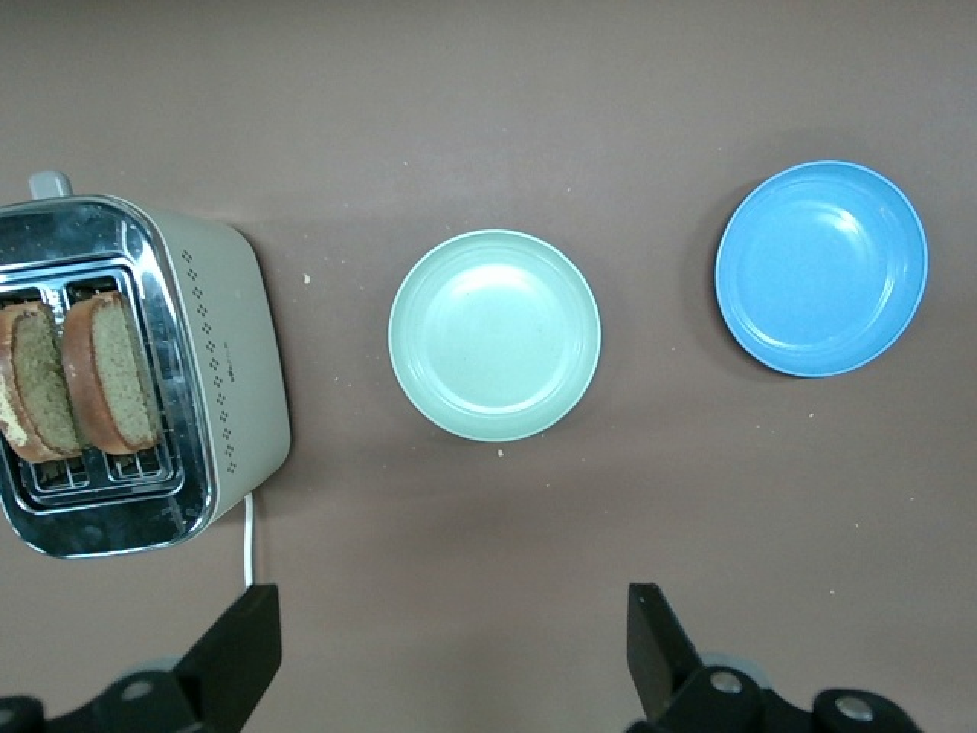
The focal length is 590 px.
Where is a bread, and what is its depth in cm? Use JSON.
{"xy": [35, 408], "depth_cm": 36.8}
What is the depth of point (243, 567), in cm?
60.9
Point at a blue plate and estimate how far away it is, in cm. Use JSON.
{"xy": [822, 260], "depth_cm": 55.8}
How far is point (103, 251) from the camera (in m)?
0.385
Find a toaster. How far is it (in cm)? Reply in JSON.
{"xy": [185, 271], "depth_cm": 41.5}
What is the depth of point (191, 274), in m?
0.421
